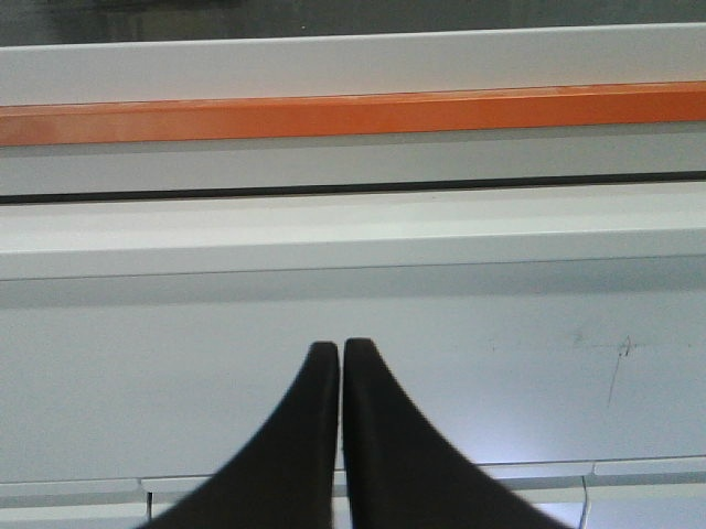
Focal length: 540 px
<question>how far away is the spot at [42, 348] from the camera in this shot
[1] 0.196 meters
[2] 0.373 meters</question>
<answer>[2]</answer>
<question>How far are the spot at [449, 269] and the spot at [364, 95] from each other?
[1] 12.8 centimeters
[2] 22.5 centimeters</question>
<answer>[1]</answer>
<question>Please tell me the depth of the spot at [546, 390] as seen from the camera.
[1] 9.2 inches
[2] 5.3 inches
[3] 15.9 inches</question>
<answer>[3]</answer>
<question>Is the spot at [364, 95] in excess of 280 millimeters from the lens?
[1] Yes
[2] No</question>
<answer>[1]</answer>
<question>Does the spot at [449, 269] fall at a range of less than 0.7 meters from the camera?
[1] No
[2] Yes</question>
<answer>[2]</answer>
